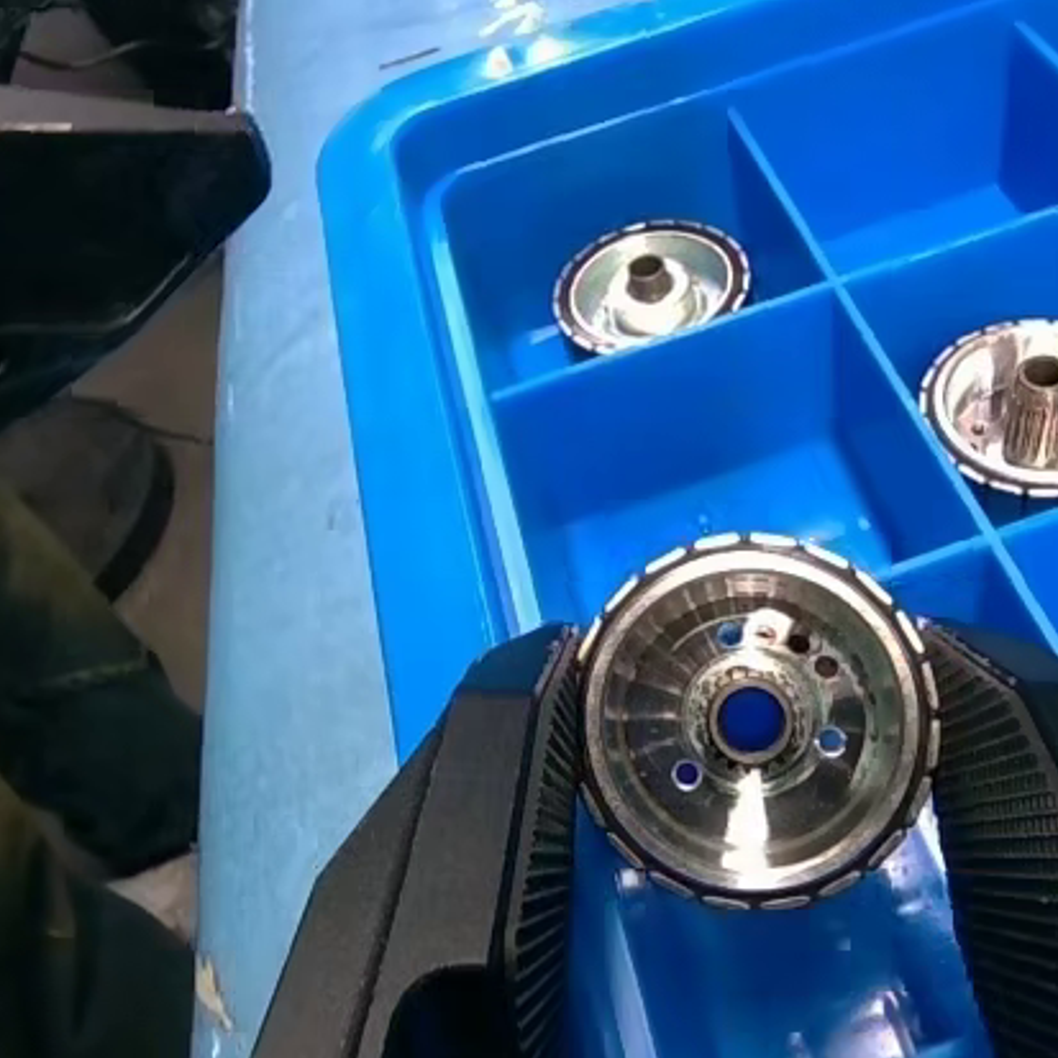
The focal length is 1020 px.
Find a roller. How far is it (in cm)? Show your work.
Position in the image: (762, 723)
Edge pixels: (753, 535), (767, 907)
Size in pixels = √((767 − 753)² + (907 − 535)²) = 372 px
Actual size ≈ 3.6 cm
Distance from the camera = focal length × actual size / size in pixels = 1020 × 3.6 / 372 = 9.9 cm
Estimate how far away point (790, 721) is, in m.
0.10
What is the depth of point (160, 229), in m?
0.08
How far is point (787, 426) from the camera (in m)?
0.17
